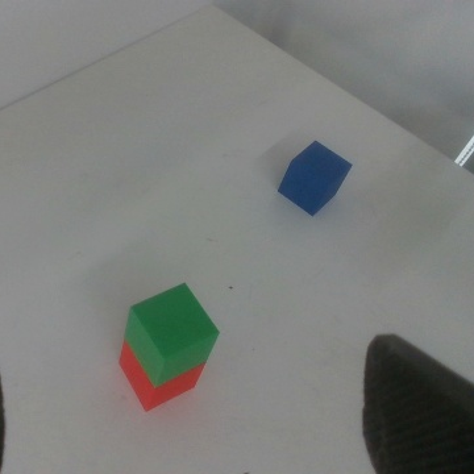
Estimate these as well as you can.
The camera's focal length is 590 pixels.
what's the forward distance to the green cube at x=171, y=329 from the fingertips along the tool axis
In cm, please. 26.3 cm
